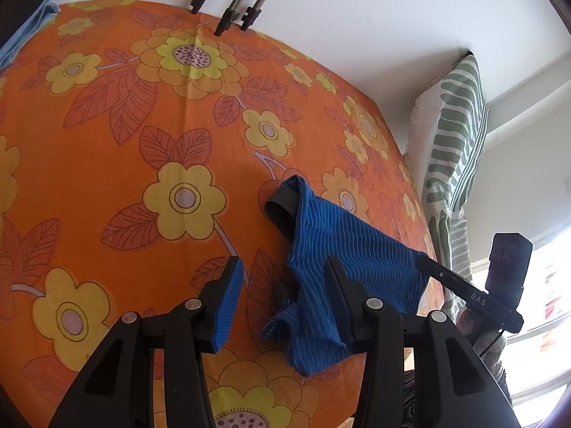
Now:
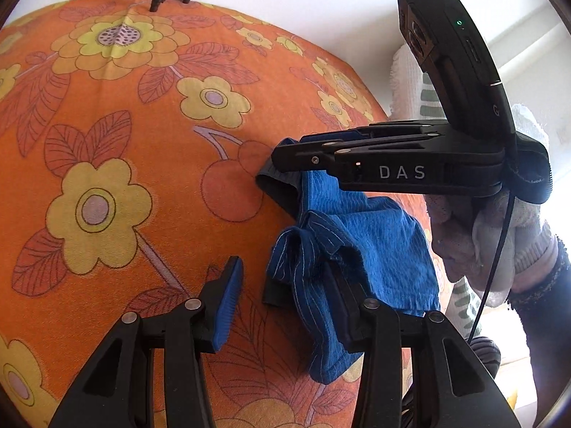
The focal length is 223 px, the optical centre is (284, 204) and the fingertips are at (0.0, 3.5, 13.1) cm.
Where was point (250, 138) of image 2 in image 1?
[292, 166]
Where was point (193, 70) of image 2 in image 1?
[253, 103]
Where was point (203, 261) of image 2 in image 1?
[256, 246]
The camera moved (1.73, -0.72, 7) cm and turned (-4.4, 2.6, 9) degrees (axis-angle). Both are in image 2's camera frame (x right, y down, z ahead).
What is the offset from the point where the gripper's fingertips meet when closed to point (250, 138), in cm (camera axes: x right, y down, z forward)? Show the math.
Same point in image 1: (292, 166)
Lens distortion: too large to triangulate
Depth by eye ≈ 17.7 cm
Right of the camera ≈ -2.8 cm
Down from the camera ≈ -5.4 cm
Offset = (right, down, depth) − fingertips = (-2.8, -5.4, 17.7) − (0.0, 3.5, 13.1) = (-2.8, -8.9, 4.6) cm
If I closed now, would that point be between the fingertips? no
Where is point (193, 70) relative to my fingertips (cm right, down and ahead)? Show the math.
Same point in image 1: (253, 103)
Lens distortion: too large to triangulate
Depth by eye ≈ 17.4 cm
Right of the camera ≈ -8.7 cm
Down from the camera ≈ -12.8 cm
Offset = (right, down, depth) − fingertips = (-8.7, -12.8, 17.4) − (0.0, 3.5, 13.1) = (-8.7, -16.3, 4.3) cm
If I closed now, would that point be between the fingertips? no
